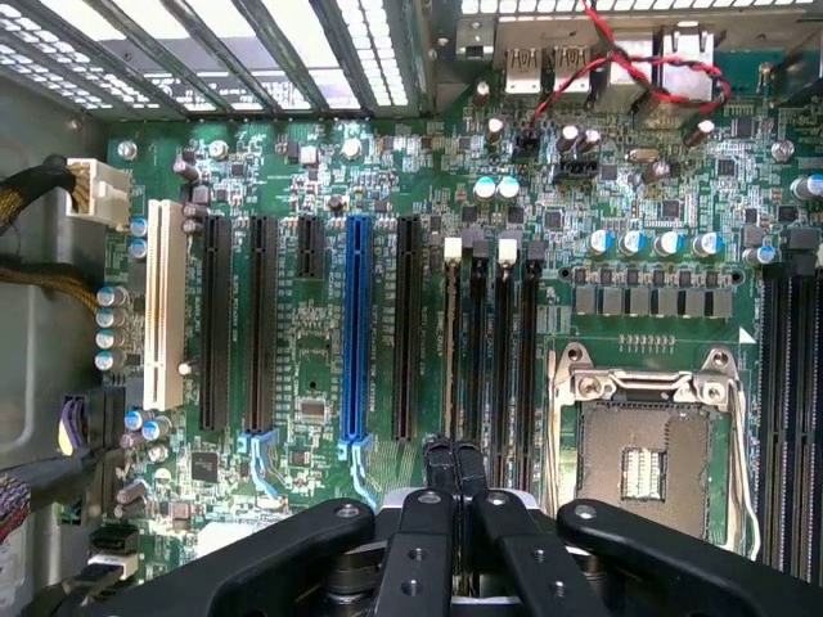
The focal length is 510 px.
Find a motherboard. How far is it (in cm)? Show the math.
Pixel: (343, 292)
Opposite edges: (104, 328), (767, 303)
Size in pixels = √((767 - 104)² + (328 - 303)²) = 663 px
Actual size ≈ 27.3 cm
Depth = focal length · actual size / size in pixels = 510 · 27.3 / 663 = 21.0 cm
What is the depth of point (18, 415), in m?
0.19
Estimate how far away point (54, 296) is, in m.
0.20
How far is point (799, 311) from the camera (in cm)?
19.3
